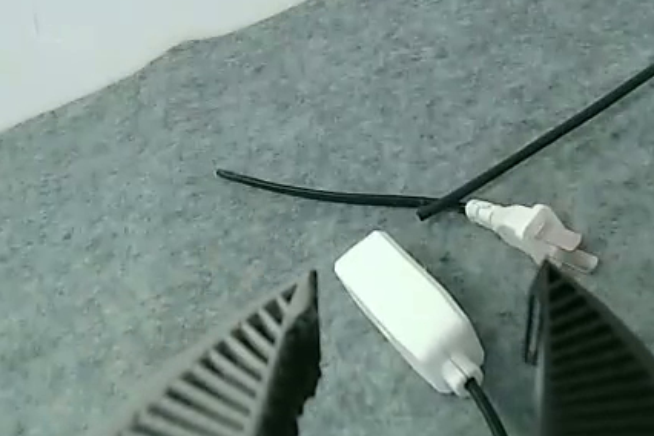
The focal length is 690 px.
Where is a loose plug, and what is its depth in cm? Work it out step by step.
Position in the image: (530, 231)
Opposite edges: (493, 203), (594, 268)
Size in the image = √((594 − 493)² + (268 − 203)²) = 120 px
Real size ≈ 4.1 cm
Depth = focal length × real size ÷ size in the image = 690 × 4.1 ÷ 120 = 23.6 cm
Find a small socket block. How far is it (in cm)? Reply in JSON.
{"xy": [407, 312], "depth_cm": 20.4}
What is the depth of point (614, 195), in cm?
24.1
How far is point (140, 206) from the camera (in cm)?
33.2
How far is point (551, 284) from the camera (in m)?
0.119
